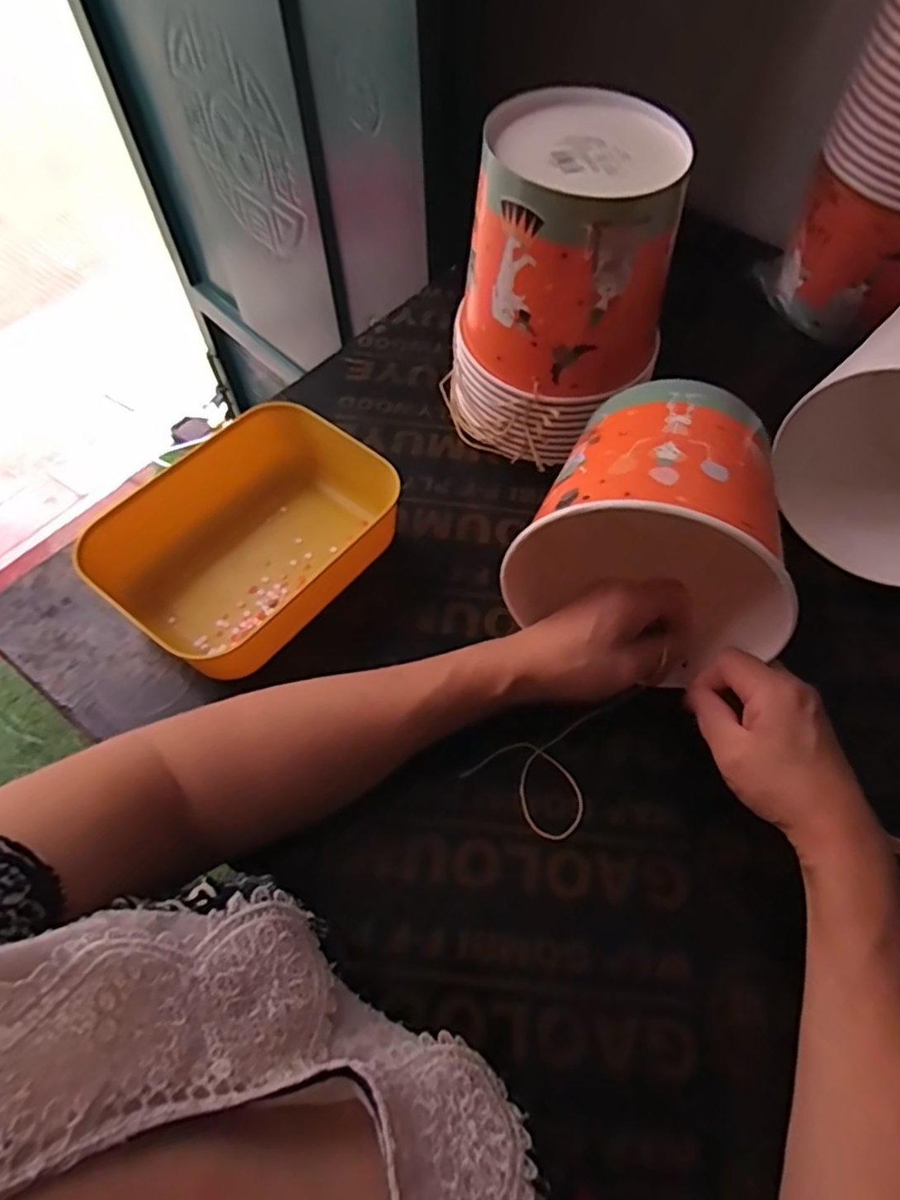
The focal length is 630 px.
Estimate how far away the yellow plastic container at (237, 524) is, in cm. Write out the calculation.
Opposite edges: (141, 632), (349, 434)
Actual span: about 20.1 cm
Span in the image = sqrt((349 - 141)^2 + (632 - 434)^2) = 287 px
Depth = focal length * actual span / span in the image = 630 * 20.1 / 287 = 44.1 cm
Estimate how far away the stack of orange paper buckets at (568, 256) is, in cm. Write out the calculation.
Opposite edges: (595, 89), (538, 469)
Actual span: about 28.6 cm
Span in the image = sqrt((595 - 538)^2 + (469 - 89)^2) = 384 px
Depth = focal length * actual span / span in the image = 630 * 28.6 / 384 = 46.9 cm
